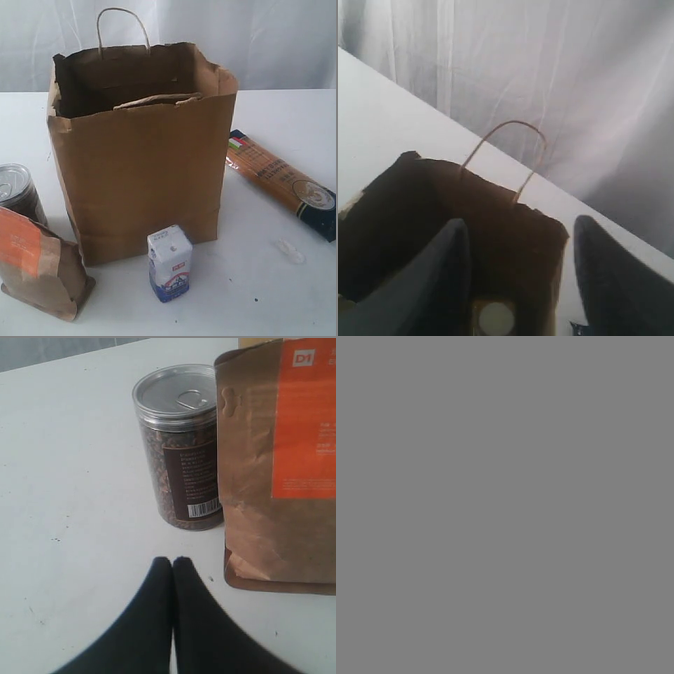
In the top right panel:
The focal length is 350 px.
the brown paper bag at 494,202 lateral position vs fingertips (inches) = left 0.8
the brown paper bag at 494,202 along-axis offset from the gripper tips (inches) = 8.6
